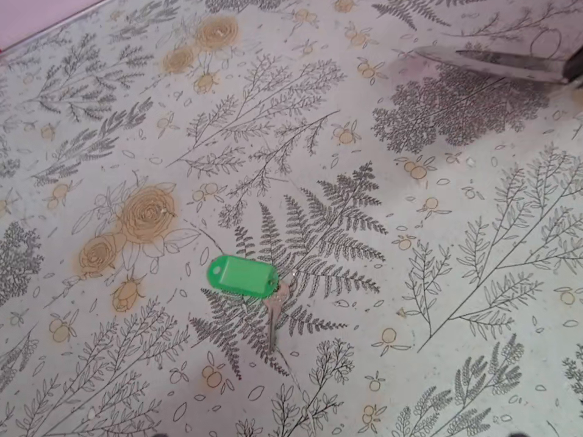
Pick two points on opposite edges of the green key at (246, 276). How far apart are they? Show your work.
Actual size ≈ 4.9 cm
Edge pixels: (208, 268), (278, 284)
Apparent size = √((278 − 208)² + (284 − 268)²) = 72 px
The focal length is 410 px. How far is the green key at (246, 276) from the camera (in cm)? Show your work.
Distance from the camera = focal length × actual size ÷ apparent size = 410 × 4.9 ÷ 72 = 27.9 cm
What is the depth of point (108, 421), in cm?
23.9
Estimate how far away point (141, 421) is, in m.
0.237
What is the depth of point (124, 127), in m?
0.333
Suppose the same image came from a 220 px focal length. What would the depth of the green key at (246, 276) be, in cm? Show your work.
Distance from the camera = focal length × actual size ÷ apparent size = 220 × 4.9 ÷ 72 = 15.0 cm
